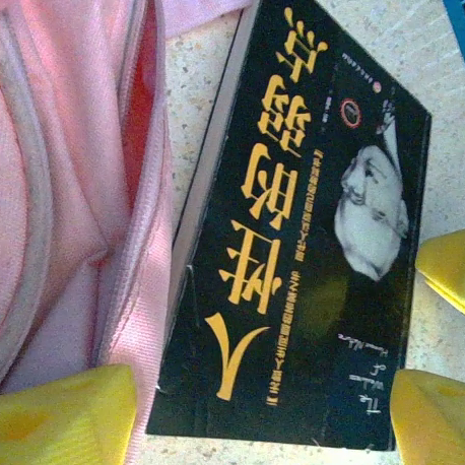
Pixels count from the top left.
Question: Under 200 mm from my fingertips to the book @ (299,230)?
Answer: Yep

